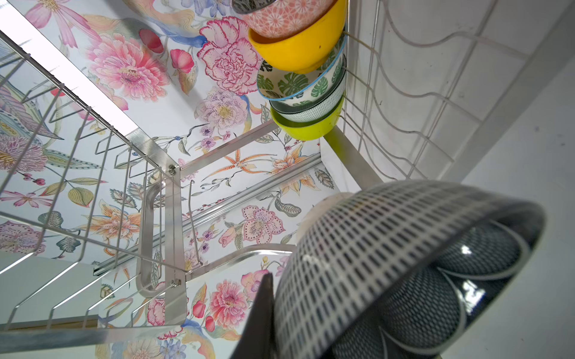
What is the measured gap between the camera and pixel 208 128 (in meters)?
0.520

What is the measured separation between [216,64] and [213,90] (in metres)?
0.056

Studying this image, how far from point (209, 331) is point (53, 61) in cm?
70.2

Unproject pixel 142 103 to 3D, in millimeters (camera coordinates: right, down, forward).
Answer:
(-282, -129, 412)

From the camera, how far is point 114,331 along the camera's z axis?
0.164 meters

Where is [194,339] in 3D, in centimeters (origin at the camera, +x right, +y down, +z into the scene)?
(-26.1, 48.6, 61.7)

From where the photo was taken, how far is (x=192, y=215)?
0.771m

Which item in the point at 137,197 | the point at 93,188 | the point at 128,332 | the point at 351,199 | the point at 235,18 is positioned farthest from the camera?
the point at 137,197

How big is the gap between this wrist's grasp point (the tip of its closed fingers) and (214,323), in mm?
694

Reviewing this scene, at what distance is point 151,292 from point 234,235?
475mm

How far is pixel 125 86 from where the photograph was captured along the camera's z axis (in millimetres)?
378

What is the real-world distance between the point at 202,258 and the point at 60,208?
0.409m

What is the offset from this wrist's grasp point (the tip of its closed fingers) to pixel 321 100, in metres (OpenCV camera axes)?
(0.051, -0.129, 0.146)

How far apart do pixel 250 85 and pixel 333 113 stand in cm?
27.3

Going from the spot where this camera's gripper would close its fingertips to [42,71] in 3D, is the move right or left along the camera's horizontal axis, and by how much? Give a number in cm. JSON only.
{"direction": "left", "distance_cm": 26.0}

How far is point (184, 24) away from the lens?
1.127 feet

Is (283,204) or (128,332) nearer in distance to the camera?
(128,332)

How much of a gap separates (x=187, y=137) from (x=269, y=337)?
52.3 centimetres

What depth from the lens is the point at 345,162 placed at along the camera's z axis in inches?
11.89

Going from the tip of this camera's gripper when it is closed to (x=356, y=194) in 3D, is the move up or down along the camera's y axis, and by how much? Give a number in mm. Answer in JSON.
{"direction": "up", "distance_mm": 42}

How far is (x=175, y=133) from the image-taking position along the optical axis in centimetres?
49.3

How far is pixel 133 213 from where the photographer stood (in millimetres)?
646

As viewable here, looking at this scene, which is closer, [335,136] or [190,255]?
[335,136]

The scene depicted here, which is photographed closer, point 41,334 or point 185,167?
point 41,334

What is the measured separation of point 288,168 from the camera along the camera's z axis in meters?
0.780

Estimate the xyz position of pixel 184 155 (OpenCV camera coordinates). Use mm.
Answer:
(-262, -39, 553)

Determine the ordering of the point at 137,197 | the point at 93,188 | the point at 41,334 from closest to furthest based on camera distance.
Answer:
1. the point at 41,334
2. the point at 93,188
3. the point at 137,197
